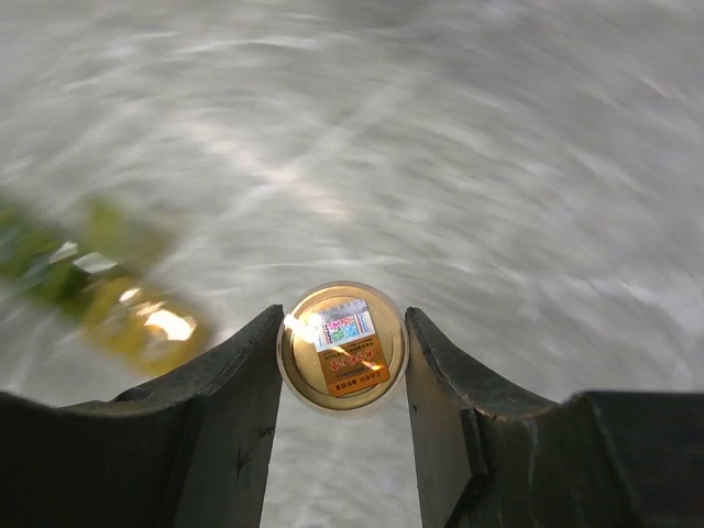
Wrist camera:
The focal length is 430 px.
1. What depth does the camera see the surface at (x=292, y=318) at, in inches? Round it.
Along the camera's viewing axis, the surface at (x=292, y=318) is 5 in out.
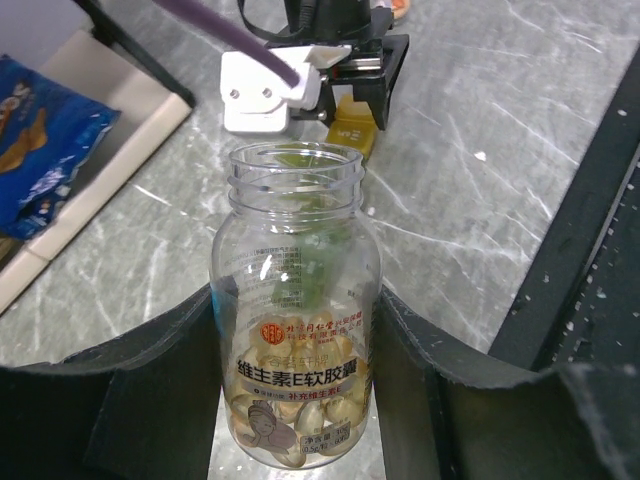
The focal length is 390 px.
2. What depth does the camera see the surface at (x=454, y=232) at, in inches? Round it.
Along the camera's viewing axis, the surface at (x=454, y=232) is 13 in out.
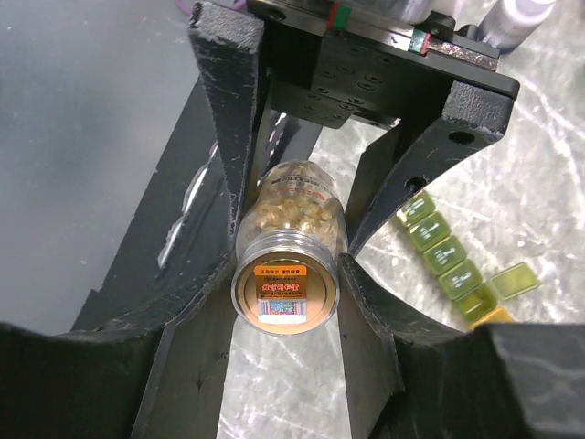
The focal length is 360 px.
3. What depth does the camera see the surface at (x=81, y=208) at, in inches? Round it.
Along the camera's viewing axis, the surface at (x=81, y=208) is 16 in out.
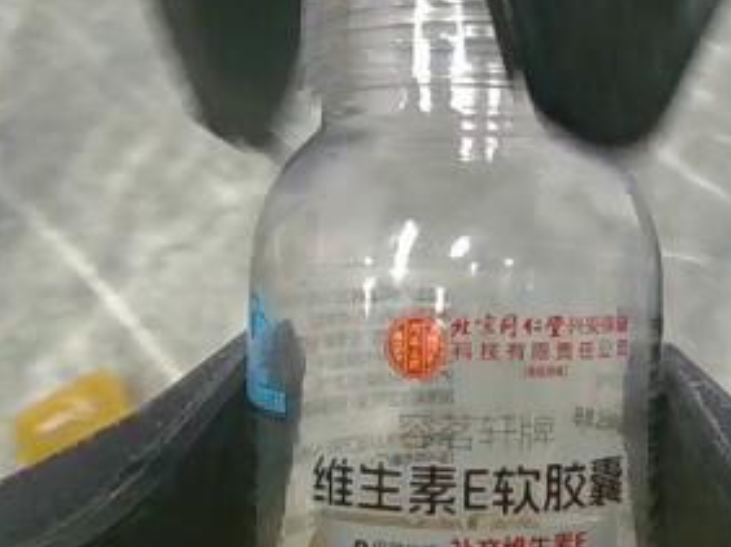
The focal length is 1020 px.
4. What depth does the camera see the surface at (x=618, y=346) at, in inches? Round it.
Along the camera's viewing axis, the surface at (x=618, y=346) is 4 in out.
